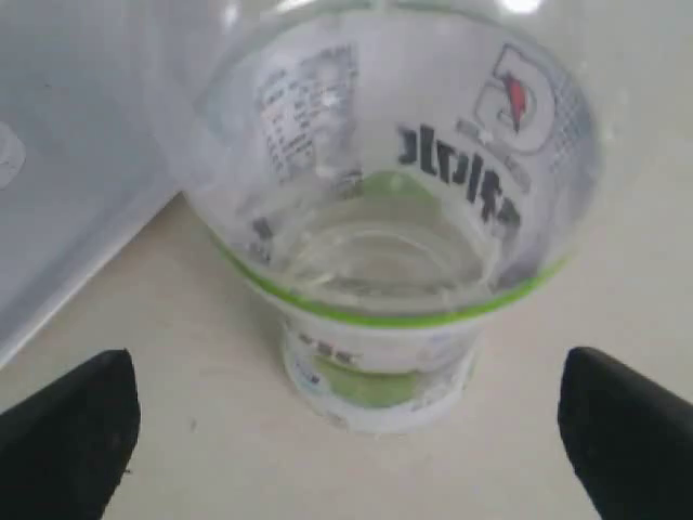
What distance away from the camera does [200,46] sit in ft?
1.01

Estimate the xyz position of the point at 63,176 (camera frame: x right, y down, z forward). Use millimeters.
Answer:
(-143, -30, 274)

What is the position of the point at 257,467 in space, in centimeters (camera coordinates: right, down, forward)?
(-3.5, 9.2, 21.2)

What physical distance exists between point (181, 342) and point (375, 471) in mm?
98

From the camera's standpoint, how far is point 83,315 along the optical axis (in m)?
0.24

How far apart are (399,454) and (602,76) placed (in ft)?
0.77

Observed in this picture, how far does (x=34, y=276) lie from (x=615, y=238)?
0.27 metres

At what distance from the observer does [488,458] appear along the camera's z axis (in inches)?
8.33

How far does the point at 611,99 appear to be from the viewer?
29.7 centimetres

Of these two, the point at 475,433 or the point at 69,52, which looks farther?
the point at 69,52

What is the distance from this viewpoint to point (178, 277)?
0.25 meters

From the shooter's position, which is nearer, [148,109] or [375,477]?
[375,477]

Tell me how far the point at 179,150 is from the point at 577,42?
0.772 feet

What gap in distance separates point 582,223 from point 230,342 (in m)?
0.17

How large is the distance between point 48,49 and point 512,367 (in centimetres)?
30.5

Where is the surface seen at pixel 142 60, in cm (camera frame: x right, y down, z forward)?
(-11.5, -10.0, 30.6)

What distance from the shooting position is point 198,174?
25.8 cm

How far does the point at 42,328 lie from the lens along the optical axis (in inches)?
9.43

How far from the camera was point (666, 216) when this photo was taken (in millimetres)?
261

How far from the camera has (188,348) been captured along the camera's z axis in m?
0.23
